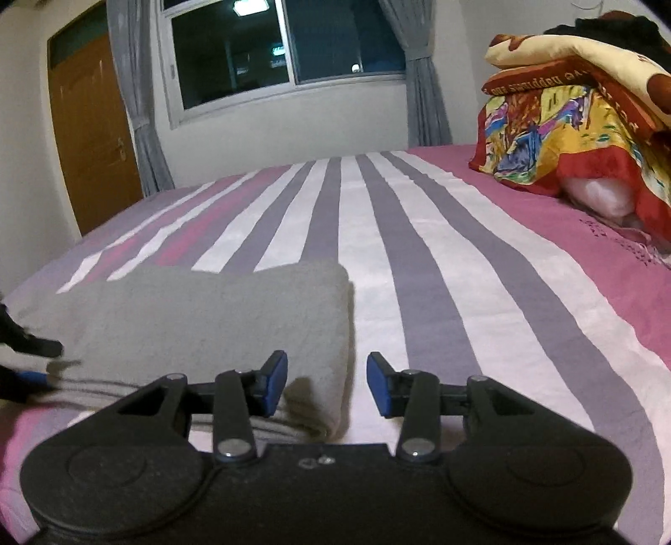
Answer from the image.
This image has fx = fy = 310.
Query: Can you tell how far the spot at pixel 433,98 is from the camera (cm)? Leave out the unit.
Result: 157.6
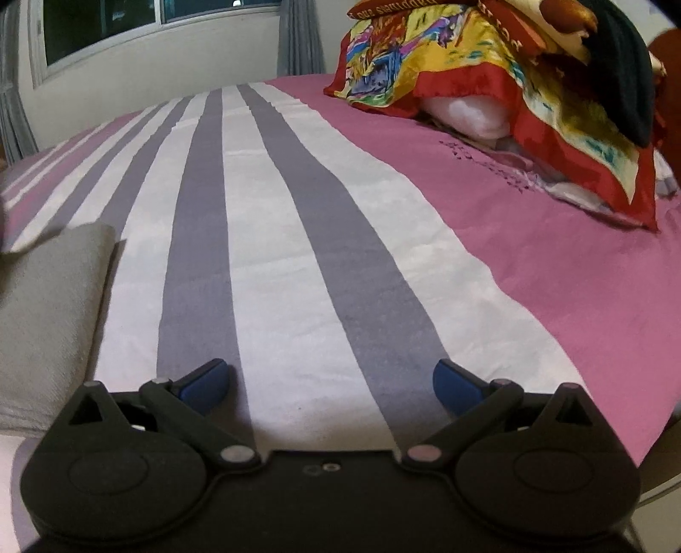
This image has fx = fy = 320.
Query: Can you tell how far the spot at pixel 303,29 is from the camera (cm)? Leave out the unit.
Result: 132.2
